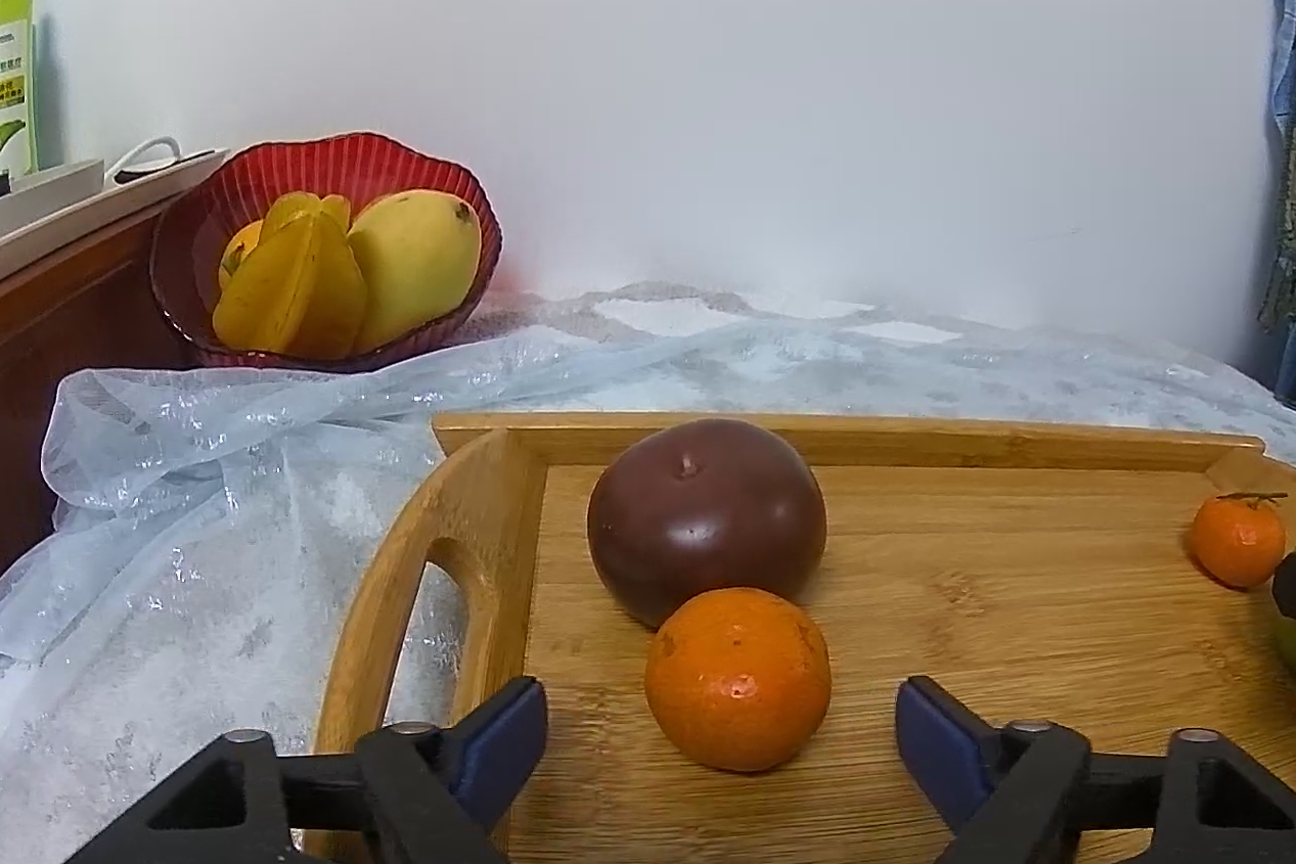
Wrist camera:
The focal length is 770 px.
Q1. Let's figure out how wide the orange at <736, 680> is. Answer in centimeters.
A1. approximately 4.2 centimeters

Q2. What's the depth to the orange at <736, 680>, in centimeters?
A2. approximately 15.9 centimeters

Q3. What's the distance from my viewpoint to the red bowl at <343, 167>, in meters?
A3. approximately 0.444 meters

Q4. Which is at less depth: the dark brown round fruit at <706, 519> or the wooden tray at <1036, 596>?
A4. the dark brown round fruit

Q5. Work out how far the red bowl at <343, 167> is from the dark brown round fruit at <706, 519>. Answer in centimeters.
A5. approximately 43.2 centimeters

